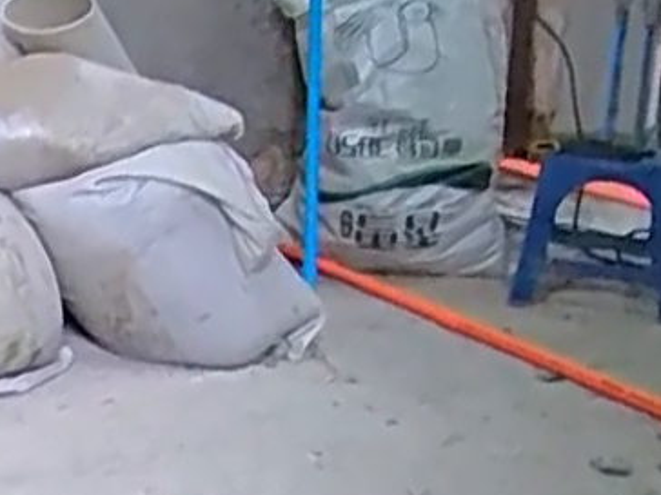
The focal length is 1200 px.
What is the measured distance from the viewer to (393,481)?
1.168 meters

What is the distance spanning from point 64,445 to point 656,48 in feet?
6.758

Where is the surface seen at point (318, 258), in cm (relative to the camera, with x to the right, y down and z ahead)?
(-1.7, 1.6, 177.0)

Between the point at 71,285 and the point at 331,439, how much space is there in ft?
1.146

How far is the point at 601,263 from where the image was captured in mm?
1936

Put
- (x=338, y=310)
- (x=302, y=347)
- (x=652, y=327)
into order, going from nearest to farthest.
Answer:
(x=302, y=347)
(x=338, y=310)
(x=652, y=327)

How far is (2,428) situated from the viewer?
119.8 cm

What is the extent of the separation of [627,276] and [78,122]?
3.162ft

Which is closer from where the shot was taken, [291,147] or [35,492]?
[35,492]

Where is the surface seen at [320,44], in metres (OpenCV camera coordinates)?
(-0.015, -0.297, 1.757)

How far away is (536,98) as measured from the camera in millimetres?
2606

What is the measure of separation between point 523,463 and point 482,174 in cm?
73.4

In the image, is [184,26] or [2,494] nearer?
[2,494]

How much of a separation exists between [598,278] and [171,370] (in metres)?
0.788

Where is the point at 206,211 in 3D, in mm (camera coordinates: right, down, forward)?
(-139, -41, 1336)

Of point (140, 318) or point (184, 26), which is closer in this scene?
point (140, 318)

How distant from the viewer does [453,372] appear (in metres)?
1.476

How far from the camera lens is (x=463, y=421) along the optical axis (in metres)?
1.329

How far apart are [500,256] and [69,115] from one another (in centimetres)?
75.7

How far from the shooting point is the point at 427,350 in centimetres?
155.7

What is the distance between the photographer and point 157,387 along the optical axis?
4.548 ft

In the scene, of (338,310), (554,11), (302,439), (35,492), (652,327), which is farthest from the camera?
(554,11)

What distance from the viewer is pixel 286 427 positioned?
1.282 metres
